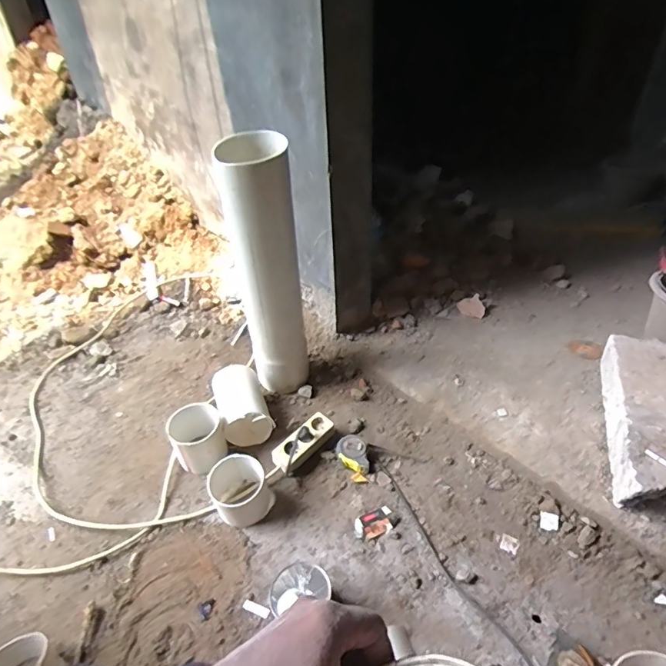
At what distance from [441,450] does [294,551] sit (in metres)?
0.414

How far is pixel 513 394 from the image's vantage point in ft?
3.747

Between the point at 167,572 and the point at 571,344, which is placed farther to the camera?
the point at 571,344

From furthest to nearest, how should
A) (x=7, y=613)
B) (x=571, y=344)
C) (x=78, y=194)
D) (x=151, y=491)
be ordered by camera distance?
(x=78, y=194), (x=571, y=344), (x=151, y=491), (x=7, y=613)

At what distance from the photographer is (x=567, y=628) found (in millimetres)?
778

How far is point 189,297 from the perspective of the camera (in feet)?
5.592

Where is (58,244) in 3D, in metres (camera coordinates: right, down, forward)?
(-1.018, -0.326, 1.730)

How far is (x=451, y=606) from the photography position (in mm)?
813

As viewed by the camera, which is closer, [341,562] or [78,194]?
[341,562]

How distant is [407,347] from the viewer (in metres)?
1.320

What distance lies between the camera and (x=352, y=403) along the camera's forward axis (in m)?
1.242

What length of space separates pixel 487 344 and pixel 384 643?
1109mm

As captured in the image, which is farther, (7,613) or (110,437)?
(110,437)

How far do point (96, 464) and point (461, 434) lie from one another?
34.62 inches

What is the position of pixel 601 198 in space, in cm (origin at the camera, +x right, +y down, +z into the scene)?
(128.4, -64.5, 217.8)

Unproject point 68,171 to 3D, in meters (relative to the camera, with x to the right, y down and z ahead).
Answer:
(-1.026, -0.627, 1.811)

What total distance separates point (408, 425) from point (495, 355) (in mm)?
340

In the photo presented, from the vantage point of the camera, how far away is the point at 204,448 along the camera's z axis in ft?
3.358

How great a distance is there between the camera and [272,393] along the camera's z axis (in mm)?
1278

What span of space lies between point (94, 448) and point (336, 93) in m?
1.022

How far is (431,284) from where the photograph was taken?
1511mm

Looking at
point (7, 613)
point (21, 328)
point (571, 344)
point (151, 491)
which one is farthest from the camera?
point (21, 328)

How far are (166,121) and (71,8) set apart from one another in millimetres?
900
